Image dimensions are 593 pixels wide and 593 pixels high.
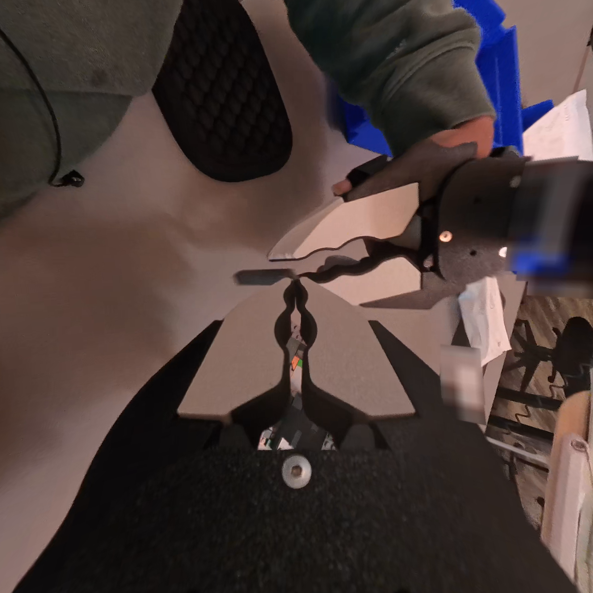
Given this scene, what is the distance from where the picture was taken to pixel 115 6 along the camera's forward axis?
138 mm

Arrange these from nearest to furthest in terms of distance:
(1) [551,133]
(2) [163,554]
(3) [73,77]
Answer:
(2) [163,554]
(3) [73,77]
(1) [551,133]

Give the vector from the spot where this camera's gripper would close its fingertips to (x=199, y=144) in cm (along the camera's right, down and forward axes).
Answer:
(-8.9, -13.2, 8.6)

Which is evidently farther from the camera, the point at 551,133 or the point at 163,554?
the point at 551,133

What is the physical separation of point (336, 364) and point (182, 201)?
229 millimetres

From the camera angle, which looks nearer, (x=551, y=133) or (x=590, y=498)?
(x=590, y=498)

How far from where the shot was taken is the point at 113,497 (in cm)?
4.9

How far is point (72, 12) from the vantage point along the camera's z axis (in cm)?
12.5

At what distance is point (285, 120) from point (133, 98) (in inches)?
5.71

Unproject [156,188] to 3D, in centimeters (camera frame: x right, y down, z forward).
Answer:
(-12.7, -9.8, 22.6)

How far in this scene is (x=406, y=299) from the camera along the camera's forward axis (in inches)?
6.45

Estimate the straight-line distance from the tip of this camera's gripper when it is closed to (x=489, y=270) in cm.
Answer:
12.1

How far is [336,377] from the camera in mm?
73

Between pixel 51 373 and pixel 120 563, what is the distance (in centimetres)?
21.5

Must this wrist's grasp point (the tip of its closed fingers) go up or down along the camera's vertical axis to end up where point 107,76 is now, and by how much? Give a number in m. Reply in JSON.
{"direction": "up", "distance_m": 0.128}

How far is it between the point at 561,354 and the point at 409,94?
2.302 m

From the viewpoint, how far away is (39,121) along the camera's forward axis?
0.149 m

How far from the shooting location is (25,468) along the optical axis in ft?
0.580

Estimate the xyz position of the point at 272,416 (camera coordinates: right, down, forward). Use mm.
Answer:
(-7, 35, 72)

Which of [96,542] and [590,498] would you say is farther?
[590,498]

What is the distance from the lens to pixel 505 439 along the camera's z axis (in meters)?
2.015

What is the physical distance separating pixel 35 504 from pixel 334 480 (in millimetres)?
261

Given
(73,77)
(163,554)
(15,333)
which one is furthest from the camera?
(15,333)

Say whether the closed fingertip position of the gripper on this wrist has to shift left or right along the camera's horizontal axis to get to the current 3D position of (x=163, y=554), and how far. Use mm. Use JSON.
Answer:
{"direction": "left", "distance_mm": 21}

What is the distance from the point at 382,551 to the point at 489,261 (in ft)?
0.542

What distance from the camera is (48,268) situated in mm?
188

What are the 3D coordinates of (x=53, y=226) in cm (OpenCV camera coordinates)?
(-18.6, -5.4, 19.0)
